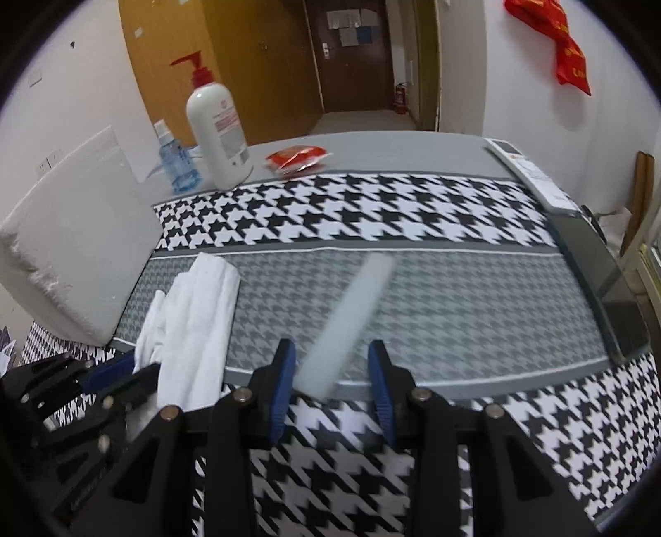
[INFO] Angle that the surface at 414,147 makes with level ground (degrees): 0°
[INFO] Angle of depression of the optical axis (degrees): 48°
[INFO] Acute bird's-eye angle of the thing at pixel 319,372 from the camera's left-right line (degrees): 61°
